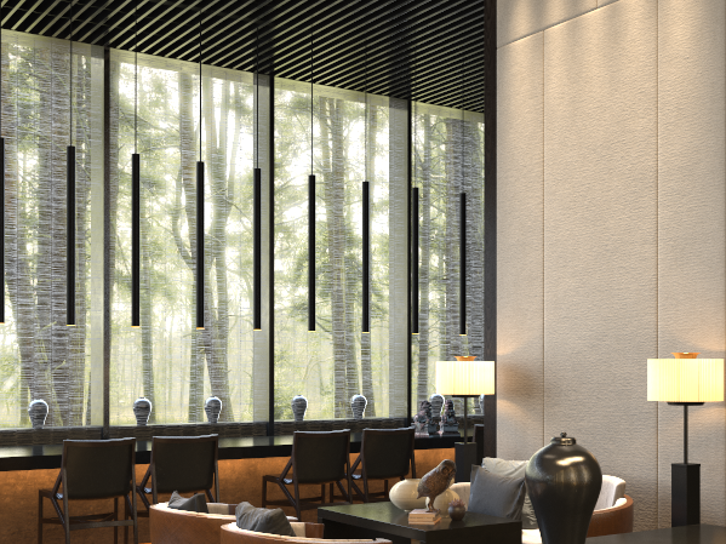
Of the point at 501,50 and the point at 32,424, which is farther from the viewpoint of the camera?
the point at 32,424

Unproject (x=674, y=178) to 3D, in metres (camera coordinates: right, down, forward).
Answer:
(1.68, -0.51, 5.74)

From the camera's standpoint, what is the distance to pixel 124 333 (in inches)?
363

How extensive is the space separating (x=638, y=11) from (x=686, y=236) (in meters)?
1.35

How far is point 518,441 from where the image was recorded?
6744mm

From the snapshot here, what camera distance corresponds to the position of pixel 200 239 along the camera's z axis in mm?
8291

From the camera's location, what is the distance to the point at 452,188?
27138mm

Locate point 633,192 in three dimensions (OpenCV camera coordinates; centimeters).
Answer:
(152, -45, 600)

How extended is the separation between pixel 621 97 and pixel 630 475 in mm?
2153

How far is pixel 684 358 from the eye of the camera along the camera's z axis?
520 centimetres

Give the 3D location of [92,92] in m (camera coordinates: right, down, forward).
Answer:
(-2.27, -1.50, 9.49)

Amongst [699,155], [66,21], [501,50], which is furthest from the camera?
[66,21]

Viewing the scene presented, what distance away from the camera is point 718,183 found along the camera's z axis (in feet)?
18.0

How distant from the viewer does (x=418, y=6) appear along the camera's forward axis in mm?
8201

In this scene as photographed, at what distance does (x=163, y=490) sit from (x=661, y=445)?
3.37 m

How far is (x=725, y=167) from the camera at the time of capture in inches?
214

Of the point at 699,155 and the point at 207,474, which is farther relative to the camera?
the point at 207,474

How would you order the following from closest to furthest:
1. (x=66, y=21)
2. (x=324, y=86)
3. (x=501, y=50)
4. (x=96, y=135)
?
(x=501, y=50) → (x=66, y=21) → (x=96, y=135) → (x=324, y=86)

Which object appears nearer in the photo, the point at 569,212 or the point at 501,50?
the point at 569,212

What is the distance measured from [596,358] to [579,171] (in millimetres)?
1125

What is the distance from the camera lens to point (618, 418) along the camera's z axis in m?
5.98

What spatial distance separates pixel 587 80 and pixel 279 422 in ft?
15.7

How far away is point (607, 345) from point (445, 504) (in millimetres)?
1507
